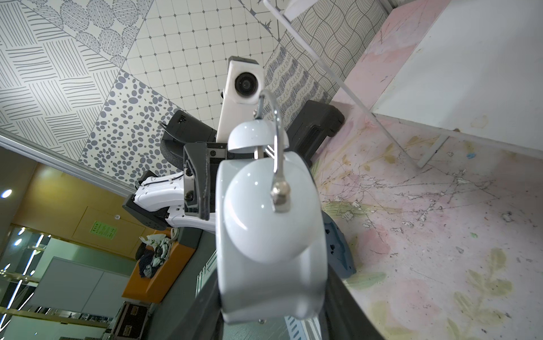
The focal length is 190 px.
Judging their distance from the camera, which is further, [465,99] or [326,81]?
[326,81]

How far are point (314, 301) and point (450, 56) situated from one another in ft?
0.937

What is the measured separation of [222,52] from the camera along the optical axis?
59.6cm

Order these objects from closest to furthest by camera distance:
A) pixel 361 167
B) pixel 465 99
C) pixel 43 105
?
pixel 465 99
pixel 361 167
pixel 43 105

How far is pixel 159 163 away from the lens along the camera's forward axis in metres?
0.671

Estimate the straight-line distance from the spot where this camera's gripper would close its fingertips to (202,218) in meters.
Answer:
0.062

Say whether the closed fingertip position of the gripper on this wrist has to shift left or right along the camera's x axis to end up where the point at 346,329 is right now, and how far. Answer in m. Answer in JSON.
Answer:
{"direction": "right", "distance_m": 0.024}

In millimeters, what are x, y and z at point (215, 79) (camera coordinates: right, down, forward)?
(-173, -263, 616)

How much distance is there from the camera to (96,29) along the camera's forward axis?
1.652 ft

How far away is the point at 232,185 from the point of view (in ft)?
0.256

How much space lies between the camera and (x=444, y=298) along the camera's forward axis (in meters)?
0.249

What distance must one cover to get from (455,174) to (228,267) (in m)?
0.384

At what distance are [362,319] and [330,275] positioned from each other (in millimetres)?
21

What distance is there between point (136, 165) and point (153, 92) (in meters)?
0.241

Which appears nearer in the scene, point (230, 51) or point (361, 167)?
point (361, 167)

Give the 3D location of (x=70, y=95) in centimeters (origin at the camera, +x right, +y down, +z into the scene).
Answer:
(-56.9, -18.9, 54.4)

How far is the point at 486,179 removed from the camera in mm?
267

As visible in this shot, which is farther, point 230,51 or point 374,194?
point 230,51

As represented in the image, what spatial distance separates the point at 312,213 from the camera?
0.074m

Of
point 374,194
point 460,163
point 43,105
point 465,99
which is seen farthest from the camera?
point 43,105

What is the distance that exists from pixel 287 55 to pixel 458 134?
58.0 centimetres

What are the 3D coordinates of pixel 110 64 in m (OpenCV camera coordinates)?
(-0.449, -0.269, 0.539)

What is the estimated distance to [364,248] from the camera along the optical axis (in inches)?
14.15

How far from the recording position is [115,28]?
20.18 inches

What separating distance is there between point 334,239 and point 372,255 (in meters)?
0.066

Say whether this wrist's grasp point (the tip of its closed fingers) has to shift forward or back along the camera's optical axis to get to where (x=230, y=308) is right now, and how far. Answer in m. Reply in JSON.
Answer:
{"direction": "back", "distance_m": 0.022}

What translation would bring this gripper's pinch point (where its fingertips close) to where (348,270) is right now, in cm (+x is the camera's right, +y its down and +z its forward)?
(13.9, 11.7, 23.5)
